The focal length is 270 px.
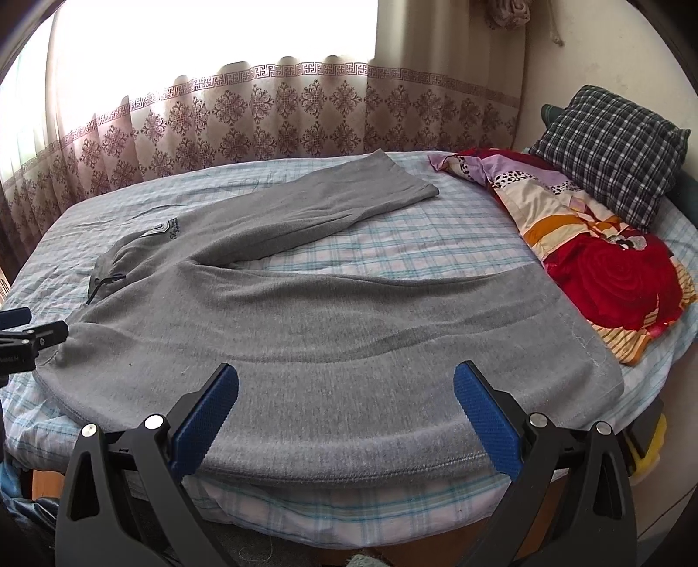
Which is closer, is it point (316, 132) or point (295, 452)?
point (295, 452)

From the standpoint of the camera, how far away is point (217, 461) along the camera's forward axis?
0.416ft

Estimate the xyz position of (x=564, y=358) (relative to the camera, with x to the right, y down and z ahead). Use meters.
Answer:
(0.236, 0.076, 0.212)

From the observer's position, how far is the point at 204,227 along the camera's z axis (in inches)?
17.07

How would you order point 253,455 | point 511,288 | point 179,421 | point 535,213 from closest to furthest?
1. point 179,421
2. point 253,455
3. point 511,288
4. point 535,213

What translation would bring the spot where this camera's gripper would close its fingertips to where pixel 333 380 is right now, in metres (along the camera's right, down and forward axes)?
(-0.011, 0.041, 0.087)

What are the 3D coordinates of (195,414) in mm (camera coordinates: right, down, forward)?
(-49, 41, 70)

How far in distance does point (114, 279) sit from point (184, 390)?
25.9 cm

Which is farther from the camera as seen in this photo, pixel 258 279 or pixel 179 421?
pixel 258 279

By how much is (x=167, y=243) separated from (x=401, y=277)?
396 millimetres

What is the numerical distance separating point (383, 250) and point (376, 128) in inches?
29.69

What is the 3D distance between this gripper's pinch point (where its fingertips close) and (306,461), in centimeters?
7.4

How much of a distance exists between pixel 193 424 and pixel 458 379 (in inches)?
4.13

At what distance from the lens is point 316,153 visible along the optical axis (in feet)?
3.009

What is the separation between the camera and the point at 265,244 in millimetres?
376

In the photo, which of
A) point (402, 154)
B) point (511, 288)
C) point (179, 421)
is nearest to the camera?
point (179, 421)

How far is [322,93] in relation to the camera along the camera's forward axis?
77.2 centimetres

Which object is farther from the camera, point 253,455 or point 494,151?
point 494,151

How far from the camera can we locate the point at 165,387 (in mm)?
193

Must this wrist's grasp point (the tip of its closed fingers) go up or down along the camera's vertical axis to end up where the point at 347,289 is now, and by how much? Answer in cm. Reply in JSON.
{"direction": "up", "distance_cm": 3.5}

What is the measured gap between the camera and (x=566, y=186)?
46.0 cm

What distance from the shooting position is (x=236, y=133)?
0.840 m

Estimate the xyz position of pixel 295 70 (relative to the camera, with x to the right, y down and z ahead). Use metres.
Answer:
(-0.176, -0.755, 0.695)

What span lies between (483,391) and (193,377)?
232 mm

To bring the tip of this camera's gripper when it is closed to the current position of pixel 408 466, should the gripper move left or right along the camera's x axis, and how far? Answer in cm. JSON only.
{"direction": "right", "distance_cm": 3.7}

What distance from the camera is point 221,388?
0.302 feet

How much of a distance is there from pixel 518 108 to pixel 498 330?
3.890 feet
